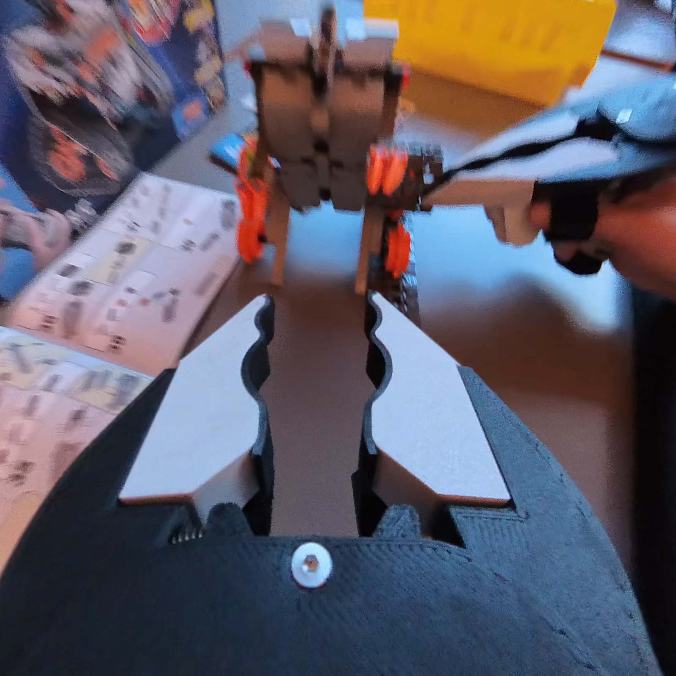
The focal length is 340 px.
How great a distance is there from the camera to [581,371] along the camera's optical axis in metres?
0.258

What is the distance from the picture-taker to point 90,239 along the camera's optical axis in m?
0.267

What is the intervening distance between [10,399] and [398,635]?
24.1 cm

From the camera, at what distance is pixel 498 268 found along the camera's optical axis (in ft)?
0.981

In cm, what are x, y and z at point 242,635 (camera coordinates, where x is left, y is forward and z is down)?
(1.2, 4.4, 3.8)

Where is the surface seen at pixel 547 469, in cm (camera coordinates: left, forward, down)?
(-4.1, 7.1, 2.5)

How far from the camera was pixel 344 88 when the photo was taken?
15.4cm

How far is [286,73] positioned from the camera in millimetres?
152

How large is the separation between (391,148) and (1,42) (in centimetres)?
22.5

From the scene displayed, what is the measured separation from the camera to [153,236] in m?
0.277

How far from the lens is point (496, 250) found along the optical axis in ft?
1.014

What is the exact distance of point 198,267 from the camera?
26.4 cm

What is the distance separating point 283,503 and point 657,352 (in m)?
0.275

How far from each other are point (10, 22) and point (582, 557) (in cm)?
32.9

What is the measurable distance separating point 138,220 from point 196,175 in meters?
0.076

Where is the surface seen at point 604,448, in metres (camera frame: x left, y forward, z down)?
(-0.170, 0.232, 0.069)

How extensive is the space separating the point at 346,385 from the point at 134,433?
6.66 inches

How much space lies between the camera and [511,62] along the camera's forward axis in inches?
16.19
